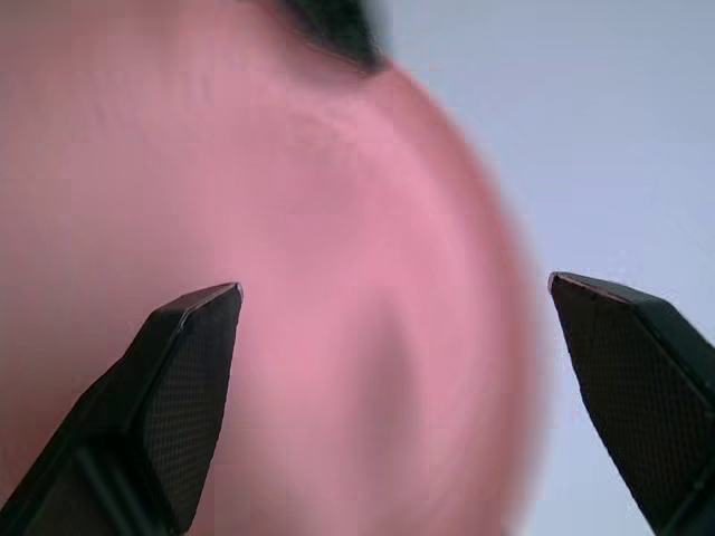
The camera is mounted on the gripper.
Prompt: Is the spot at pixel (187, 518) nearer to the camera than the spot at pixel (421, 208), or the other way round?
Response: The spot at pixel (187, 518) is closest.

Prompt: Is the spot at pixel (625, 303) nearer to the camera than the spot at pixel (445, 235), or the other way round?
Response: The spot at pixel (625, 303) is closest.

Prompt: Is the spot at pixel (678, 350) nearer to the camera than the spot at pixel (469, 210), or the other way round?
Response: The spot at pixel (678, 350) is closest.

